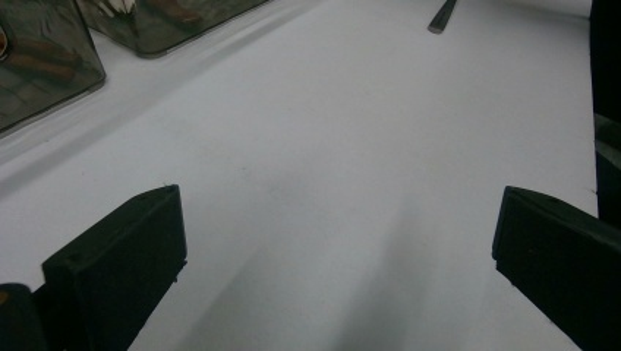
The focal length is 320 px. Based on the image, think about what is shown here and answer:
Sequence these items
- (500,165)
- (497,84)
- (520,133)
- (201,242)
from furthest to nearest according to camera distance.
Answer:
1. (497,84)
2. (520,133)
3. (500,165)
4. (201,242)

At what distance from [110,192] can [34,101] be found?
0.06 metres

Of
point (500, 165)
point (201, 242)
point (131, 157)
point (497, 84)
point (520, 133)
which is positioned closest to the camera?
point (201, 242)

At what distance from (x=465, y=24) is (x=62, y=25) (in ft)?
1.01

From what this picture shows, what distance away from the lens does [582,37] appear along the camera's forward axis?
31.7 centimetres

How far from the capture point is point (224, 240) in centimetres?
12.7

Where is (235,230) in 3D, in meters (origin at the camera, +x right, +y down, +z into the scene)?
(-0.030, 0.023, 0.130)

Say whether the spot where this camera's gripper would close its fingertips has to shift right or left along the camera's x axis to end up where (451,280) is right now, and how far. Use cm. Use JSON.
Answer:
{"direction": "right", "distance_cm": 4.8}

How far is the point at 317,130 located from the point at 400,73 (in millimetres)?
91

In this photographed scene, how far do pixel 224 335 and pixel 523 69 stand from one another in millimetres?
289

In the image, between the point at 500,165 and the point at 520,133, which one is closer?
the point at 500,165

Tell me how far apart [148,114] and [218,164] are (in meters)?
0.05

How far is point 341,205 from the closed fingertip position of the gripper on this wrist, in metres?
0.03

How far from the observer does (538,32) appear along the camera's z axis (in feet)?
1.01

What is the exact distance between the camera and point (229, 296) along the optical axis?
11.4 cm

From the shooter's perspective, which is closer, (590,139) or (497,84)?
(590,139)

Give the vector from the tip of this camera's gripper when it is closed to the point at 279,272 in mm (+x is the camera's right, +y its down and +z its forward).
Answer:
(-22, 31, 9)

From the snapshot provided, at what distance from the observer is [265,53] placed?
0.22m

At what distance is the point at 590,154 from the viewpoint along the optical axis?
19.7cm

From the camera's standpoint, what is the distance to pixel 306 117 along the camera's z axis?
0.18 meters

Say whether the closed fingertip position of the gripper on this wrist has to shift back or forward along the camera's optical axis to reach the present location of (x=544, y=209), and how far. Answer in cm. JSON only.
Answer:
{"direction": "back", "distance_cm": 3.7}

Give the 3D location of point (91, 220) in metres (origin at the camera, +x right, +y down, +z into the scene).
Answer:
(-0.086, 0.018, 0.124)

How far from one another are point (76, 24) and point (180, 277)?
12.9 centimetres

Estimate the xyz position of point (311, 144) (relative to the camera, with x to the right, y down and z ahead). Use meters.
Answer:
(0.001, -0.016, 0.167)

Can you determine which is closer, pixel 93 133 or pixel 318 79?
pixel 93 133

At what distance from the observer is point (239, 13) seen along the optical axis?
0.24 meters

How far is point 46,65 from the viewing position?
14.4 centimetres
